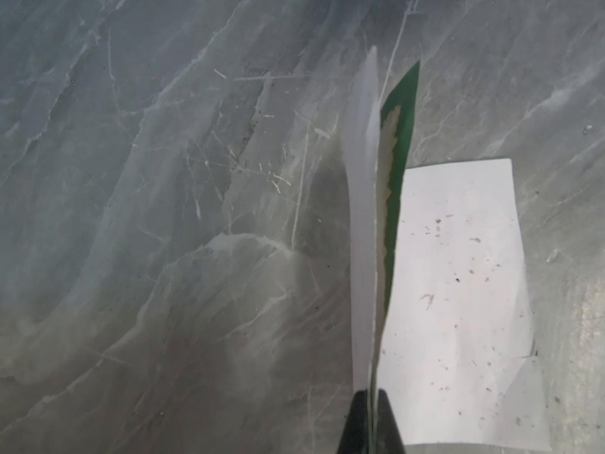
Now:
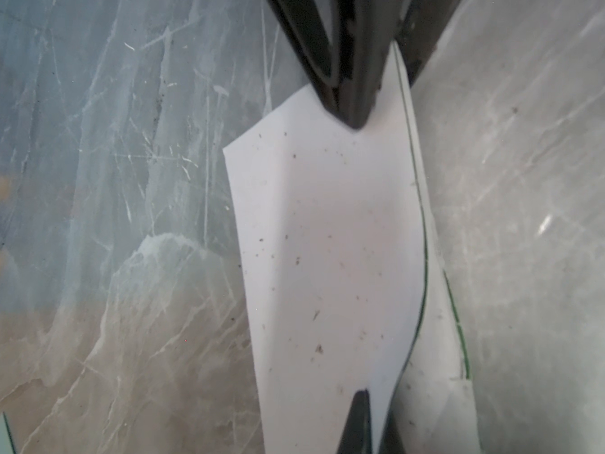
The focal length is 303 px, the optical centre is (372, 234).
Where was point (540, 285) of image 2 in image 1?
[550, 289]
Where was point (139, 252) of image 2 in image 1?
[208, 247]
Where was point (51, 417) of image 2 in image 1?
[27, 419]
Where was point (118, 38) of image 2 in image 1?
[207, 64]
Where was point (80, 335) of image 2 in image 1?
[100, 325]
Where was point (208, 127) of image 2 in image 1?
[305, 156]
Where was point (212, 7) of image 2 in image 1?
[318, 73]
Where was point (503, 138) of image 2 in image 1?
[531, 206]
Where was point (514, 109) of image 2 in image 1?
[537, 191]
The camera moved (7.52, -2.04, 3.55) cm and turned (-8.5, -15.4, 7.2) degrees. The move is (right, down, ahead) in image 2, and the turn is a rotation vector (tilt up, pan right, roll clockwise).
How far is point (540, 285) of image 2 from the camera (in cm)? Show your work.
Same point in image 1: (550, 289)
Lens distortion: small
Corrected for the turn = (550, 289) rotated by (8.5, 15.4, -7.2) degrees = (685, 217)
Parallax in x = 685 − 540 = 145 px
Pixels from centre = 685 − 372 = 313 px
Depth = (focal length × move right − pixels from centre × move ahead) ÷ parallax = (303 × 7.52 − 313 × 3.55) ÷ 145 = (2278.56 − 1111.15) ÷ 145 = 1167.41 ÷ 145 = 8.1 cm
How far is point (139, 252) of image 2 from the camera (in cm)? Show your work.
Same point in image 1: (208, 247)
Lens distortion: small
Corrected for the turn = (208, 247) rotated by (8.5, 15.4, -7.2) degrees = (302, 216)
Parallax in x = 302 − 139 = 163 px
Pixels from centre = 302 − 372 = -70 px
Depth = (focal length × move right − pixels from centre × move ahead) ÷ parallax = (303 × 7.52 − (-70) × 3.55) ÷ 163 = (2278.56 − (-248.5)) ÷ 163 = 2527.06 ÷ 163 = 15.5 cm
